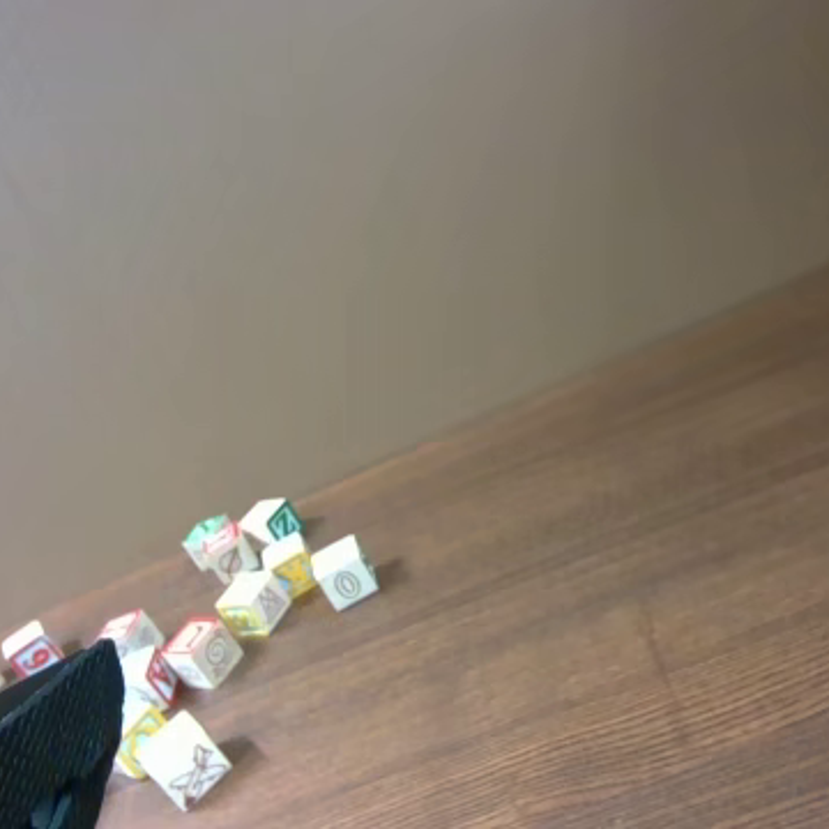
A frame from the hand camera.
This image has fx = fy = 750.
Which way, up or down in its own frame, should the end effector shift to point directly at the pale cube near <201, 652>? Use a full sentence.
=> In the gripper's own frame, the vertical direction toward the pale cube near <201, 652> is down.
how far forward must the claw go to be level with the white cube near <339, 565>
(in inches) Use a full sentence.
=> To be level with the white cube near <339, 565>, the gripper must still advance 12.2 inches.
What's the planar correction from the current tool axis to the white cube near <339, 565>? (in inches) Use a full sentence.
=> Aligning the claw with the white cube near <339, 565> in the tool frame takes 3.6 inches to the left and 8.1 inches down.
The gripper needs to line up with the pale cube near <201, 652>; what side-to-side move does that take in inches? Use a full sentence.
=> Taken left-right from the claw, the pale cube near <201, 652> is located 6.8 inches to the left.
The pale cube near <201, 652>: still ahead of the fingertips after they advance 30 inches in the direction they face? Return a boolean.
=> false
